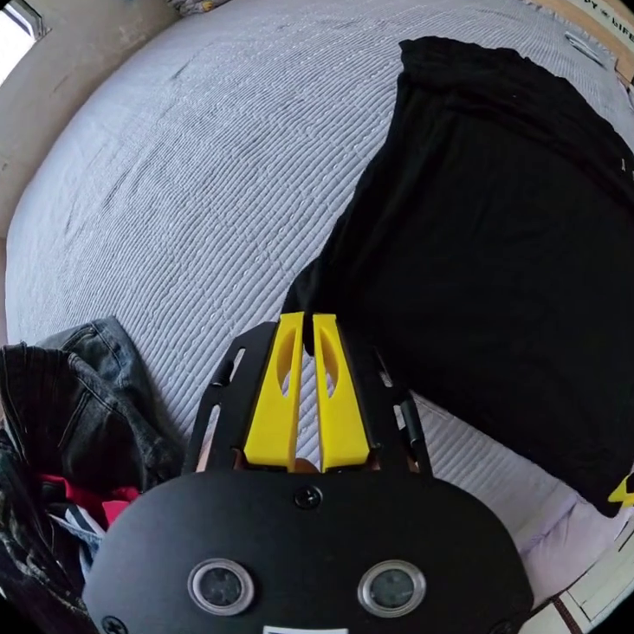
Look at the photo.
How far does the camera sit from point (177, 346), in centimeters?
It's roughly 26.5 cm from the lens.
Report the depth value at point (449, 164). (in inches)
It's roughly 8.5 in from the lens.
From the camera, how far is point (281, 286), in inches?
Estimated at 9.7 in.
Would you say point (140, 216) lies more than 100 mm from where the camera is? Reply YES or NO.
YES.
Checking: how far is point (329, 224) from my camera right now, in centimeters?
Roughly 24.2 cm.
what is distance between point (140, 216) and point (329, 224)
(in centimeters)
Around 31.9 cm.
